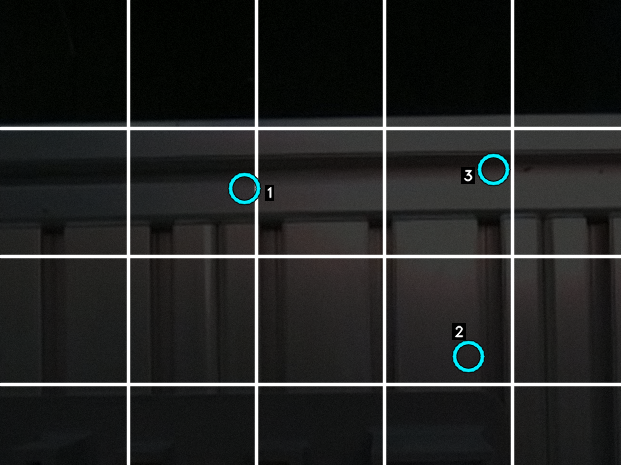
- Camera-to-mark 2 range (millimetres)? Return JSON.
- {"value_mm": 268}
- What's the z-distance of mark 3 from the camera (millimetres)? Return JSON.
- {"value_mm": 277}
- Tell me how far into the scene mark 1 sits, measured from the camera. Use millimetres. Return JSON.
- {"value_mm": 284}
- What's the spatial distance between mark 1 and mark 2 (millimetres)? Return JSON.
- {"value_mm": 102}
